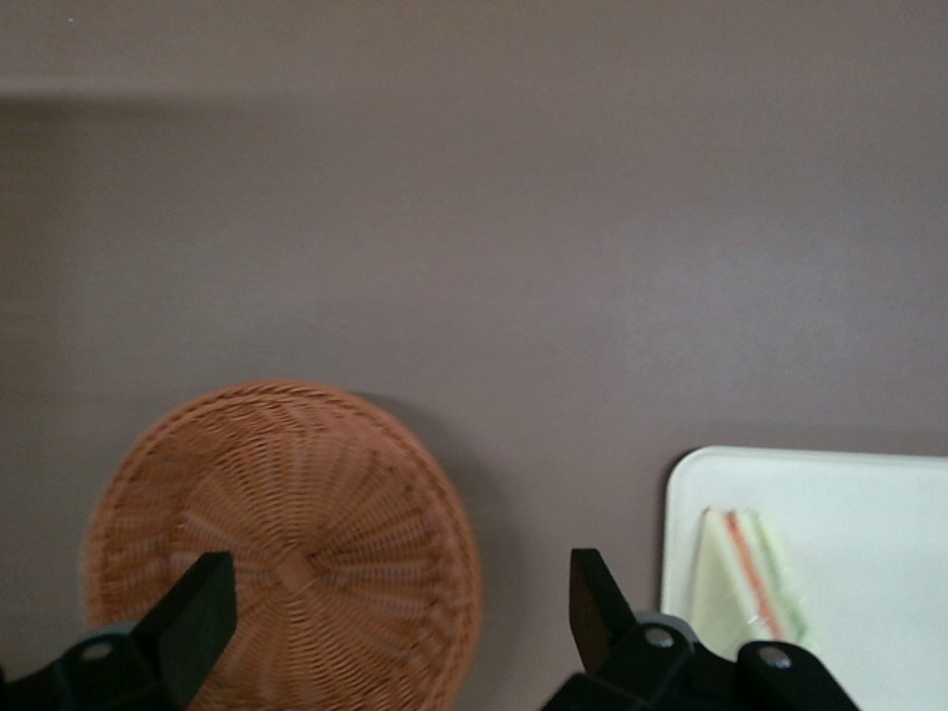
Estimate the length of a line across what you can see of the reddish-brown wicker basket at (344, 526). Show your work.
True size: about 28.6 cm
Opposite edges: (86, 545), (474, 545)
Size in the image = 474 - 86 = 388 px
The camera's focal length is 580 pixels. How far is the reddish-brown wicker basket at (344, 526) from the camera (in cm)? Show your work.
Depth = focal length * true size / size in the image = 580 * 28.6 / 388 = 42.8 cm
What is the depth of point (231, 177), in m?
0.47
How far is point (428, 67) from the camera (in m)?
0.46
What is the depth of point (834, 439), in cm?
42.6
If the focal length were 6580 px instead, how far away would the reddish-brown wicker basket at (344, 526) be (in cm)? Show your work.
Depth = focal length * true size / size in the image = 6580 * 28.6 / 388 = 485.0 cm
